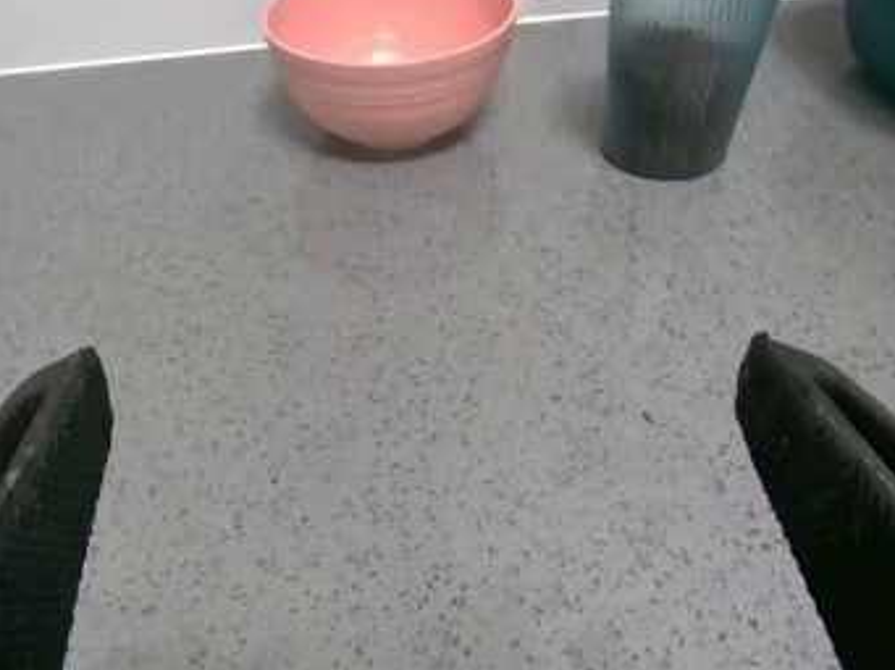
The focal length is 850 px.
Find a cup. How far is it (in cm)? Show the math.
Pixel: (688, 56)
Endpoints: (608, 54), (757, 60)
Apparent span = √((757 - 608)² + (60 - 54)²) = 149 px
Actual span ≈ 7.3 cm
Depth = focal length × actual span / apparent span = 850 × 7.3 / 149 = 41.6 cm
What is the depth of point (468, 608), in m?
0.297
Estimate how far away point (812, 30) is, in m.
0.590
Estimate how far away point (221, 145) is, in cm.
53.7
